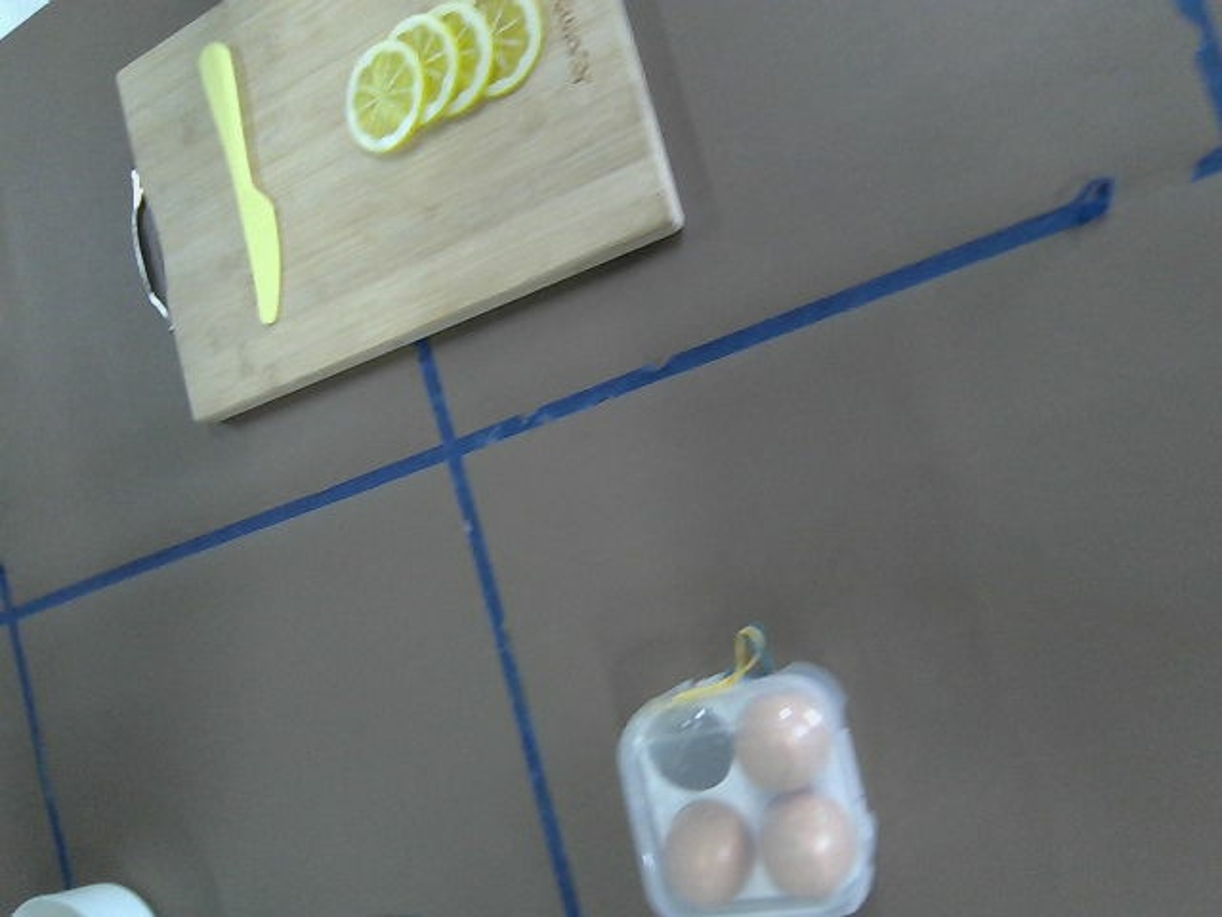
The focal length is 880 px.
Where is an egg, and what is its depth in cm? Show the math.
Location: (711, 851)
Endpoints: (665, 853), (753, 853)
Apparent size = 753 - 665 = 88 px
Physical size: about 4.1 cm
Distance = focal length * physical size / apparent size = 880 * 4.1 / 88 = 41.0 cm
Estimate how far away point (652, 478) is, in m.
0.469
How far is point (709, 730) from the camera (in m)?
0.429
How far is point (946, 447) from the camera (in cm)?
41.6
